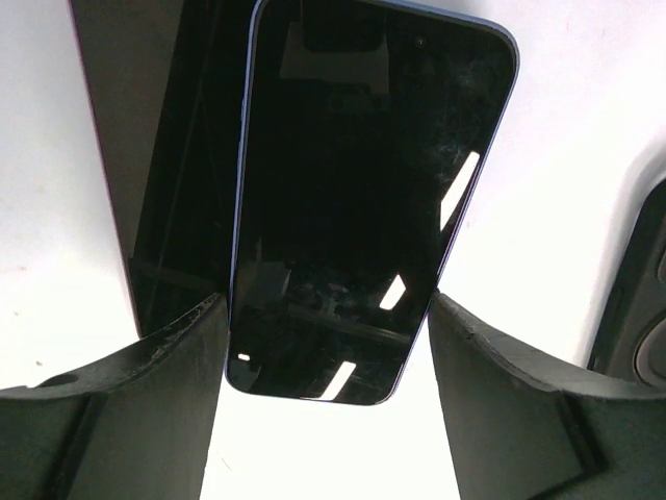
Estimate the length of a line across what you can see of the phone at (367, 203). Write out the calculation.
Physical size ≈ 7.0 cm
Endpoints: (237, 191), (461, 213)
Size in pixels = √((461 − 237)² + (213 − 191)²) = 225 px
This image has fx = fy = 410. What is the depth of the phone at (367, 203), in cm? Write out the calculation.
Depth = focal length × physical size ÷ size in pixels = 410 × 7.0 ÷ 225 = 12.8 cm
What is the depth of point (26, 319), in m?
0.162
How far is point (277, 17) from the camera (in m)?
0.101
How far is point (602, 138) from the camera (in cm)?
13.7
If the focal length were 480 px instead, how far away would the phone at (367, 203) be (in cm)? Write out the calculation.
Depth = focal length × physical size ÷ size in pixels = 480 × 7.0 ÷ 225 = 14.9 cm
